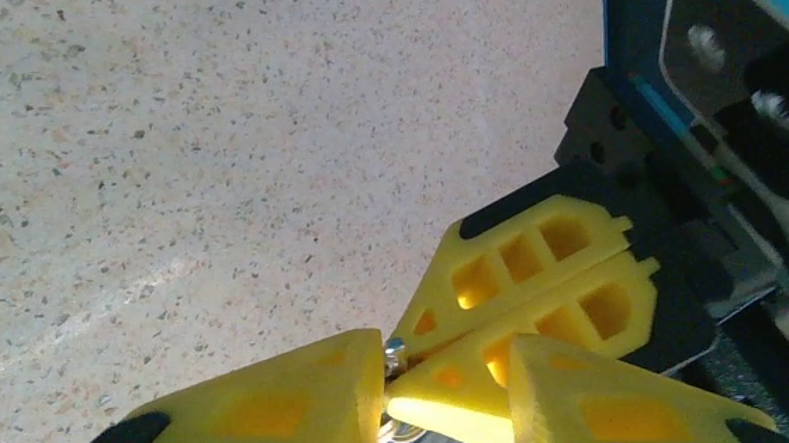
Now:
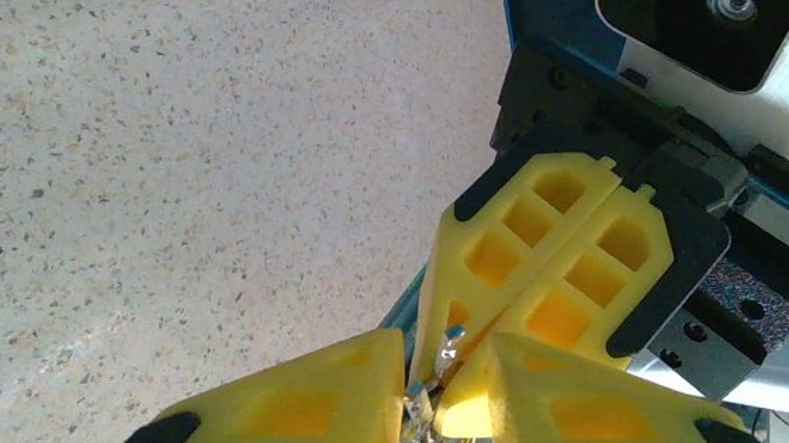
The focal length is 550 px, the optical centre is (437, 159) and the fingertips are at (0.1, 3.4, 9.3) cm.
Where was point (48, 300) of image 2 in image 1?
[138, 236]
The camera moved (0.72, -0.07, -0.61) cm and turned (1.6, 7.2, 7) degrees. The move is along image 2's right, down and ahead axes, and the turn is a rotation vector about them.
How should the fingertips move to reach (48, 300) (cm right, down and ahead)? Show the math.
In image 1: (138, 236)
Lens distortion: small
With the camera's turn undone = (138, 236) rotated by (-1.6, -7.2, -7) degrees = (54, 302)
Shift in x = 54 - 48 = 6 px, too small to triangulate
Depth ≈ 20.1 cm
Right of the camera ≈ -14.4 cm
Down from the camera ≈ 5.2 cm
Offset = (right, down, depth) - fingertips = (-14.4, 5.2, 20.1) - (0.1, 3.4, 9.3) = (-14.5, 1.8, 10.8) cm
Between the fingers? no
